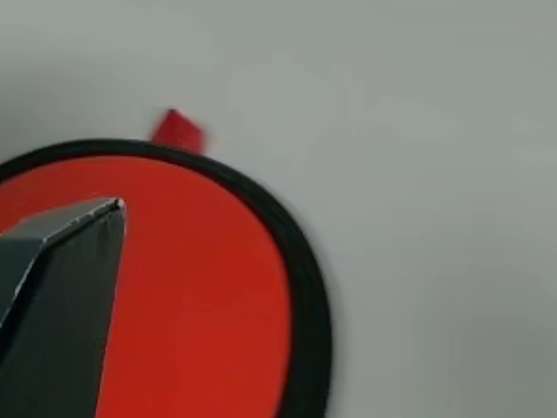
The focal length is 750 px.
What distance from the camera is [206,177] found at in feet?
0.90

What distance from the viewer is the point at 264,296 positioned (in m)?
0.25

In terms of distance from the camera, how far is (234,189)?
10.70 inches

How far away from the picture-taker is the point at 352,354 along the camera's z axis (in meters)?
0.25

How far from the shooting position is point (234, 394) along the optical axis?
0.759 feet

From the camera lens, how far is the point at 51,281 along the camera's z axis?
76 millimetres
